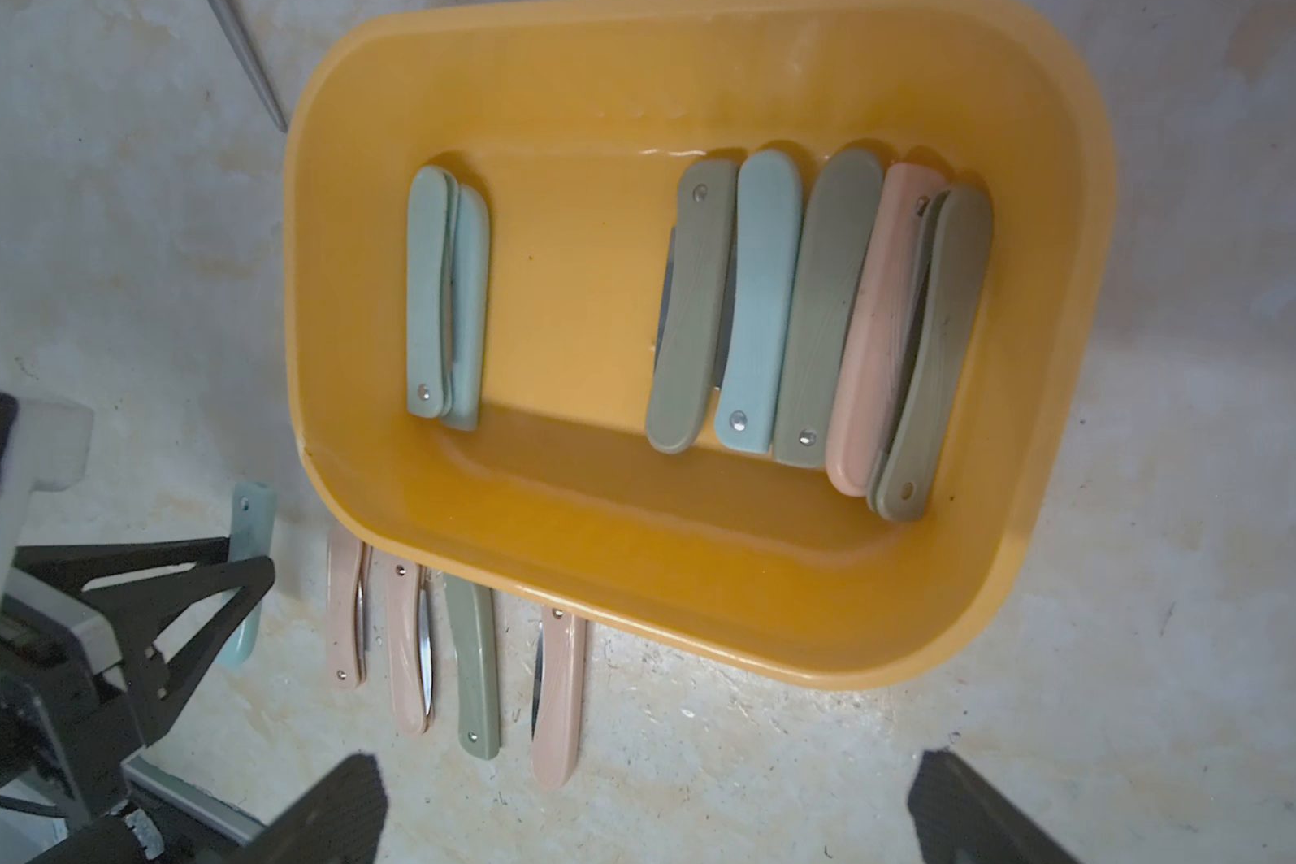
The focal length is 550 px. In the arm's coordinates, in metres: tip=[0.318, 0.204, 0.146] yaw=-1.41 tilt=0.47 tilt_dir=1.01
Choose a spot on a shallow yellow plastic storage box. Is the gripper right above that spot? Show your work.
Shallow yellow plastic storage box: at (709, 550)
Going straight down, the gripper lands at: (774, 531)
Gap right in the image ≈ -0.022 m
Gap up in the image ≈ -0.007 m
Image right, in the arm's axes = (cos(yaw), sin(yaw)) = (cos(-1.41), sin(-1.41)) = (0.160, -0.987)
Image up, in the arm's axes = (-sin(yaw), cos(yaw)) = (0.987, 0.160)
Move = gap right × image right + gap up × image up = -0.022 × (0.160, -0.987) + (-0.007) × (0.987, 0.160) = (-0.010, 0.021) m
Goal = tip + move = (0.318, 0.204) + (-0.010, 0.021) = (0.308, 0.225) m
Distance to move = √((-0.010)² + 0.021²) = 0.023 m
Lined up (within 0.02 m)? 0.023 ≥ 0.02, so no
